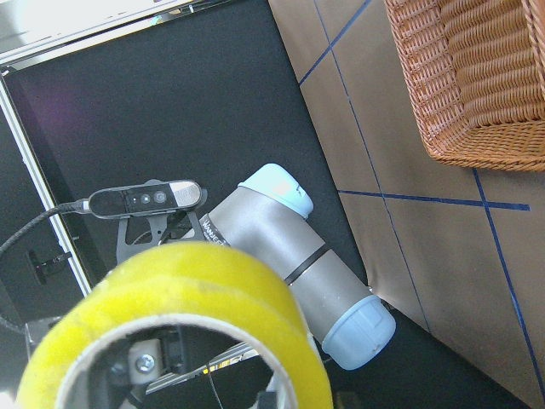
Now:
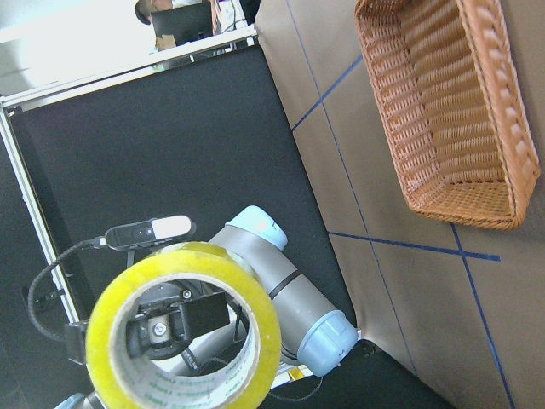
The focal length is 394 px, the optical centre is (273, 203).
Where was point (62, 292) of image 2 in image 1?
[69, 255]
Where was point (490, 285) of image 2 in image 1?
[515, 237]
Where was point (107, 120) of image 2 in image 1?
[105, 78]
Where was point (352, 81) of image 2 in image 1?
[366, 20]
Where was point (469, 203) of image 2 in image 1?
[498, 145]
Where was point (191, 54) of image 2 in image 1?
[190, 4]
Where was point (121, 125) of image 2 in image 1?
[119, 83]
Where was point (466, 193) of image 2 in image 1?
[494, 136]
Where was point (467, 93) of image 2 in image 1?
[499, 19]
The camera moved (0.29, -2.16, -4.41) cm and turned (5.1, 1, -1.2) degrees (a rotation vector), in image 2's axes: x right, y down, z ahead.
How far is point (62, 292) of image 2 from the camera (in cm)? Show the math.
Match in image 1: (69, 255)
Lens distortion: small
Without the rotation = (69, 255) rotated by (-5.1, -1, 1.2) degrees = (55, 287)
Parallax in x = 55 − 62 = -7 px, too small to triangulate
Depth ≈ 131.8 cm
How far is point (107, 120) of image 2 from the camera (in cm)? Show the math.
Match in image 1: (105, 78)
Lens distortion: small
Without the rotation = (105, 78) rotated by (-5.1, -1, 1.2) degrees = (103, 111)
Parallax in y = 111 − 120 = -9 px, too small to triangulate
Depth ≈ 141.6 cm
